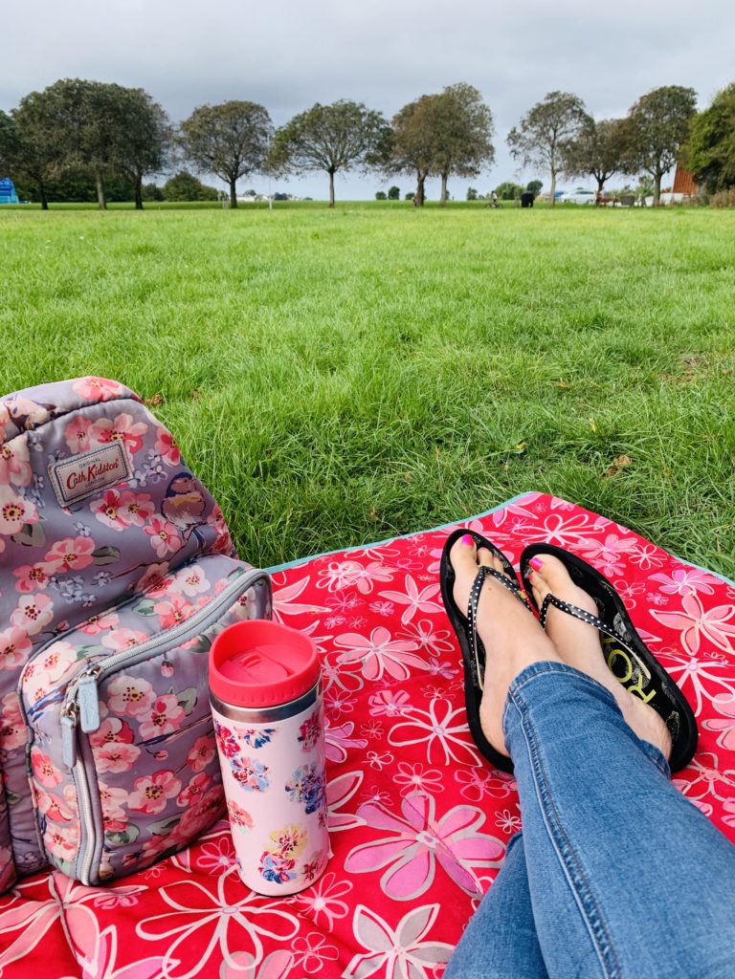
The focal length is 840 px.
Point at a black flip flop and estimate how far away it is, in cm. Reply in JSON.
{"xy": [471, 634], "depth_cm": 79.0}
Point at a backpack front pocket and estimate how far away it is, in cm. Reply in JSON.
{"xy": [132, 723], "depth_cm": 55.2}
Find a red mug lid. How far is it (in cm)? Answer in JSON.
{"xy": [261, 663], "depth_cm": 53.6}
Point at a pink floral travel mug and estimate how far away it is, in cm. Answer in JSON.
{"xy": [271, 751], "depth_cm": 52.2}
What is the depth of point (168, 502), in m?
0.65
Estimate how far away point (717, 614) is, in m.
0.89
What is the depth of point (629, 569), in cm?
97.3
